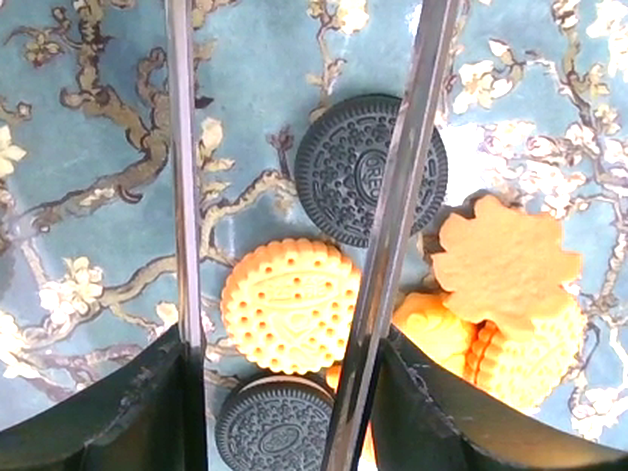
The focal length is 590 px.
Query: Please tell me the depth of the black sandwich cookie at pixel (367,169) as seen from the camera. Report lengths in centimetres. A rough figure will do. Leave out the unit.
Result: 17
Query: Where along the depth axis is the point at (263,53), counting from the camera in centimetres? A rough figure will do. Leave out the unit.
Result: 17
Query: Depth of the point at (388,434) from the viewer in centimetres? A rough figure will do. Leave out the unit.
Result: 11
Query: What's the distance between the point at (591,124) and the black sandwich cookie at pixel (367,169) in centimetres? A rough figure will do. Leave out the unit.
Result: 8
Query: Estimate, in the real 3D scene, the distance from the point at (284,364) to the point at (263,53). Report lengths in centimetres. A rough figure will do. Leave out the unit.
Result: 10
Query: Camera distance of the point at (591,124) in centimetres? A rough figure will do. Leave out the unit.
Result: 19
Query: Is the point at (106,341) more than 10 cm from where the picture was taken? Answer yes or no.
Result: Yes.
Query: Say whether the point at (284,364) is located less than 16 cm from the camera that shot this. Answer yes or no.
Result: No.
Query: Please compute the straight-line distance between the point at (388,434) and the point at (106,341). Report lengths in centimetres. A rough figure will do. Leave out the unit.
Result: 12
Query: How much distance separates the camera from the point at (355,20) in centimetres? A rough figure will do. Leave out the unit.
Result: 17
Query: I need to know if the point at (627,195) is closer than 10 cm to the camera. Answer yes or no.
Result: No.
